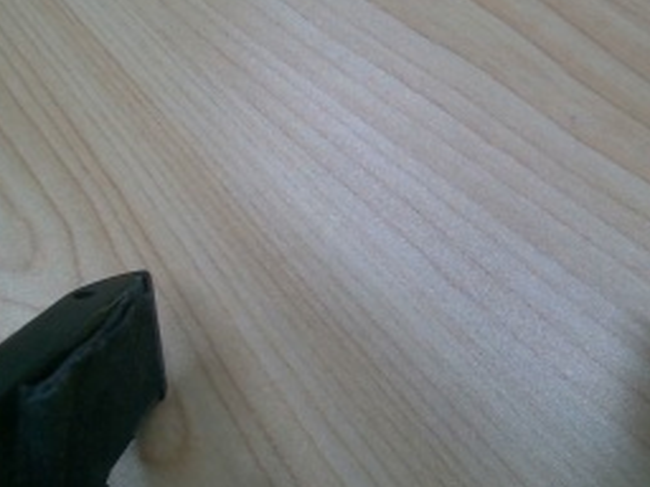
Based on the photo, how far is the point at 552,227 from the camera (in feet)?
0.346

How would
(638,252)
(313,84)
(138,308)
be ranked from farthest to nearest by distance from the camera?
(313,84) → (638,252) → (138,308)

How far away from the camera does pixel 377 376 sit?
9.5 cm

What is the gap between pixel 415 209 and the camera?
0.110 m

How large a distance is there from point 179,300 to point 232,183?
0.027 m

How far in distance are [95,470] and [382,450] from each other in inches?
1.68

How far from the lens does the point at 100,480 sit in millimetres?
71

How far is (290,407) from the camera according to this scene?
0.094m

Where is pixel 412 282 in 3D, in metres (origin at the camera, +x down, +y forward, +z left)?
(0.007, 0.103, -0.017)

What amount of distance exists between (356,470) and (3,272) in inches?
3.03

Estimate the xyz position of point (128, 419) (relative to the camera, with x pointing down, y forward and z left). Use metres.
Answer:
(0.024, 0.077, 0.026)

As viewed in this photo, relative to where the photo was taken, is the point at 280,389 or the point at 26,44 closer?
the point at 280,389

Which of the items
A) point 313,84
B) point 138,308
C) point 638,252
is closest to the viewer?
point 138,308

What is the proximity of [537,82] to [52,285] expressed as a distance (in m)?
0.111

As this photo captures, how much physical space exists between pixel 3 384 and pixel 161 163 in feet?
0.230

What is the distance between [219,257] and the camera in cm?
10.9

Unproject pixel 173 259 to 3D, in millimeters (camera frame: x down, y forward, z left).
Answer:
(3, 110, 29)

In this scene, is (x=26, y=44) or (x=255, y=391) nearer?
(x=255, y=391)

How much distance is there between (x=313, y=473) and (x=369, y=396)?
15 mm

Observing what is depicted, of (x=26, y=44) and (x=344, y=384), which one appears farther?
(x=26, y=44)

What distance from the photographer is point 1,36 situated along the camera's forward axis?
0.143 metres

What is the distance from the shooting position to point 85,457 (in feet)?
0.219

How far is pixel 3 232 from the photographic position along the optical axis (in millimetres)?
116
